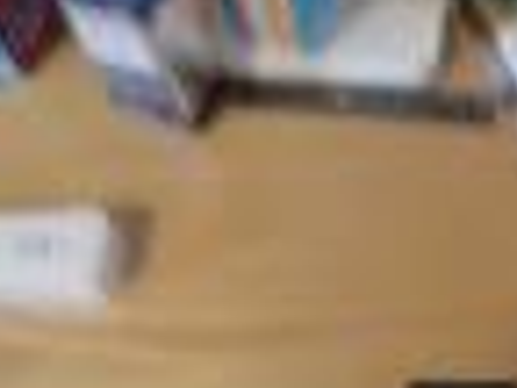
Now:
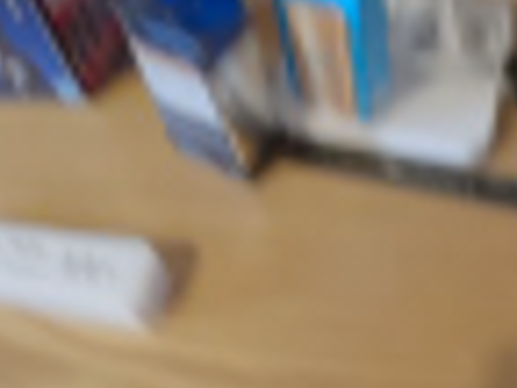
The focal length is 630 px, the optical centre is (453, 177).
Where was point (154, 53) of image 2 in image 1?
[87, 11]
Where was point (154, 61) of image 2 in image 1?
[88, 19]
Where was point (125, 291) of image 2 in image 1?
[82, 264]
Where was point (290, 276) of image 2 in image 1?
[250, 222]
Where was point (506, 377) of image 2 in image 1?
[486, 298]
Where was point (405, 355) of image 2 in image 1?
[379, 288]
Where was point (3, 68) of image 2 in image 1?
out of view
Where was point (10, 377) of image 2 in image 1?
out of view
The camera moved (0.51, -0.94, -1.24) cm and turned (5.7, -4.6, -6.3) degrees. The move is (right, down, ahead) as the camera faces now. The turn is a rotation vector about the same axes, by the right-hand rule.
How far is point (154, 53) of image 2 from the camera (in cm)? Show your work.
Same point in image 1: (87, 11)
Lens distortion: too large to triangulate
Depth ≈ 29.7 cm
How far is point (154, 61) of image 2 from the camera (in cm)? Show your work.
Same point in image 1: (88, 19)
Lens distortion: too large to triangulate
Depth ≈ 30.4 cm
